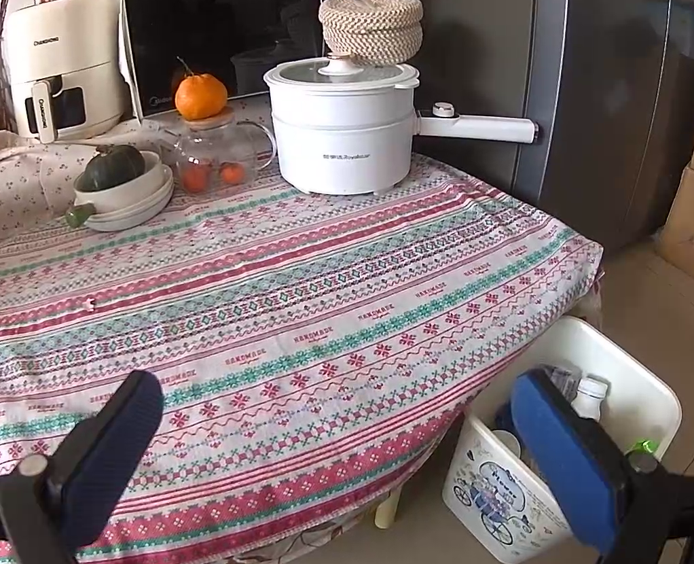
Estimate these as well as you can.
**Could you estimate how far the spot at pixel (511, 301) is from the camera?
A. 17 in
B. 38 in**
A.

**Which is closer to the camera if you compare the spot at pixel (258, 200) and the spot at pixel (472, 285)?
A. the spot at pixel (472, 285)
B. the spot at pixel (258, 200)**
A.

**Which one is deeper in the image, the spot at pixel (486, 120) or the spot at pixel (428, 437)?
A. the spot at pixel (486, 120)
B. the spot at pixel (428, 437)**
A.

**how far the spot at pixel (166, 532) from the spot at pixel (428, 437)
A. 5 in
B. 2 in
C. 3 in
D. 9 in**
D.

